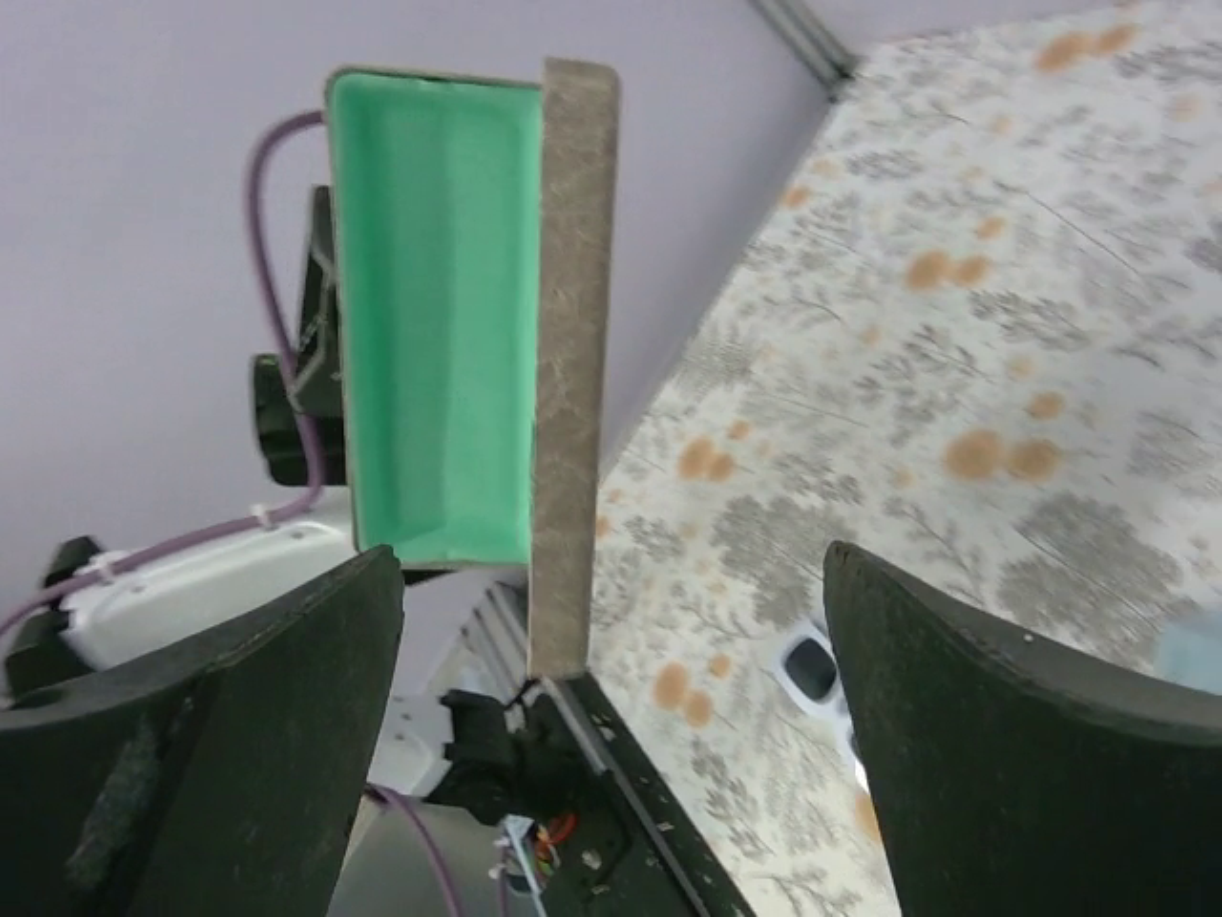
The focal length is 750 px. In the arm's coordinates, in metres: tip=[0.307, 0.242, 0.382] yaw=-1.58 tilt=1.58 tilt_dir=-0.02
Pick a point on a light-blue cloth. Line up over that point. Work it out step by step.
Light-blue cloth: pixel (1190, 648)
Where the gripper would land: (1197, 864)
Offset right in the image ~ 0.041 m
Offset up in the image ~ 0.090 m
Image right, in the arm's axes = (cos(yaw), sin(yaw)) = (cos(-1.58), sin(-1.58)) = (-0.009, -1.000)
Image up, in the arm's axes = (-sin(yaw), cos(yaw)) = (1.000, -0.009)
Move = offset right * image right + offset up * image up = 0.041 * (-0.009, -1.000) + 0.090 * (1.000, -0.009) = (0.090, -0.042) m
Goal = tip + move = (0.307, 0.242) + (0.090, -0.042) = (0.397, 0.200) m
Distance to move = sqrt(0.090**2 + (-0.042)**2) = 0.099 m
Lined up before the move (within 0.02 m)? 0.099 >= 0.02, so no
